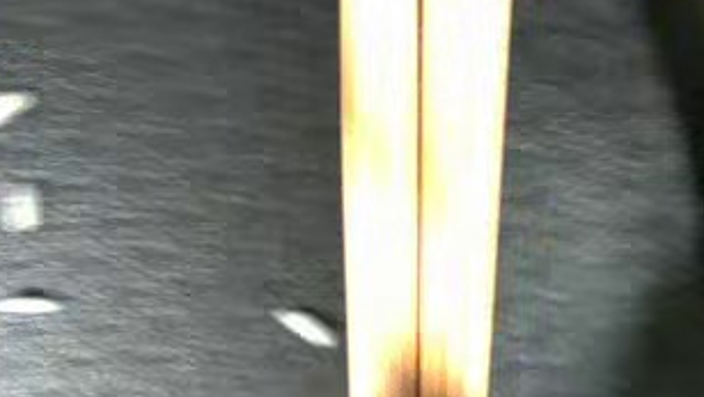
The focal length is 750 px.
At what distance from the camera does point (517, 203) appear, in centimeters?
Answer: 9.6 cm
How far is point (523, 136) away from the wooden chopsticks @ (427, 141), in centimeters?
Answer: 2.0 cm
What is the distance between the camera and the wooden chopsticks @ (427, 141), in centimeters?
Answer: 8.0 cm
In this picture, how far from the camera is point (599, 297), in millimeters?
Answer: 99 mm
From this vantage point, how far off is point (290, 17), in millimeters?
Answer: 91 mm
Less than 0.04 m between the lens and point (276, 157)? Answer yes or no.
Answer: no
